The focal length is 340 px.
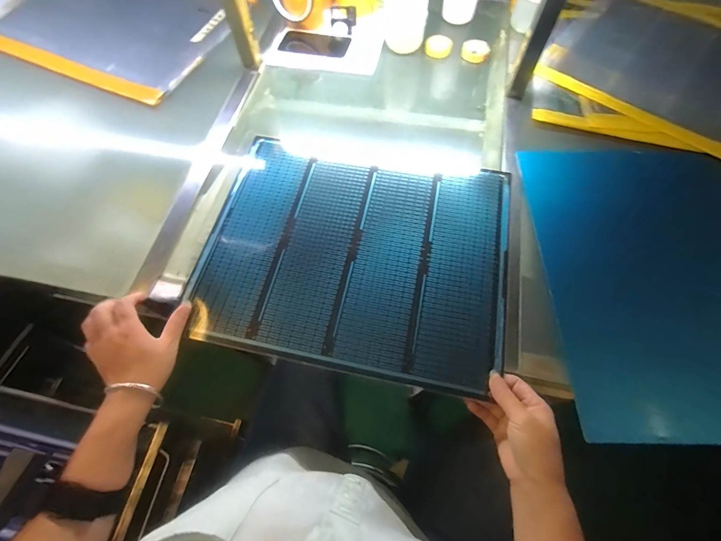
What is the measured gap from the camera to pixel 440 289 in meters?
0.466

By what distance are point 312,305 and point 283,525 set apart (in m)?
0.264

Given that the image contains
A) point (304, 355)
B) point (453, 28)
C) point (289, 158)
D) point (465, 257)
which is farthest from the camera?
point (453, 28)

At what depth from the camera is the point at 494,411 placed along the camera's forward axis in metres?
0.418

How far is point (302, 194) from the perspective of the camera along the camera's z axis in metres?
0.546

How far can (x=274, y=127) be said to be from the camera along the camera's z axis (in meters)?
0.622

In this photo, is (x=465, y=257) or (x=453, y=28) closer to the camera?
(x=465, y=257)

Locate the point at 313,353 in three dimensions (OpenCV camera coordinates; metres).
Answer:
(-0.060, 0.106, 0.436)

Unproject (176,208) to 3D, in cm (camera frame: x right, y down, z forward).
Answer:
(-29.6, -9.9, 54.5)

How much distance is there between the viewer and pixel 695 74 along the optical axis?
633 millimetres

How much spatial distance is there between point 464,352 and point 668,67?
28.05 inches

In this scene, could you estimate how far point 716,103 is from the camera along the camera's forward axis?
1.950 feet

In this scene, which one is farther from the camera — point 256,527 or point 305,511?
point 305,511

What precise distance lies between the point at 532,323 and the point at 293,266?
0.334 meters

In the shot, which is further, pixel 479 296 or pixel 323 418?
pixel 323 418

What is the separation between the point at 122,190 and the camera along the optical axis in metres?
0.569

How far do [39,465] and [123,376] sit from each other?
3.83 inches

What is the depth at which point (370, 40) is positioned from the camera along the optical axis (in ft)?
2.274

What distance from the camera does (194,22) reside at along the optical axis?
77.7 cm

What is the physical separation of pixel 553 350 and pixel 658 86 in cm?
57.6

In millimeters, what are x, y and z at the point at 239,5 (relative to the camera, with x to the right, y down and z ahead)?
(-207, -454, 581)

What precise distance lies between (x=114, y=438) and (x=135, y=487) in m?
0.249

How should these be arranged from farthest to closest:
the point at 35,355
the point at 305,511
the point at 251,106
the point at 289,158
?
the point at 35,355, the point at 251,106, the point at 289,158, the point at 305,511
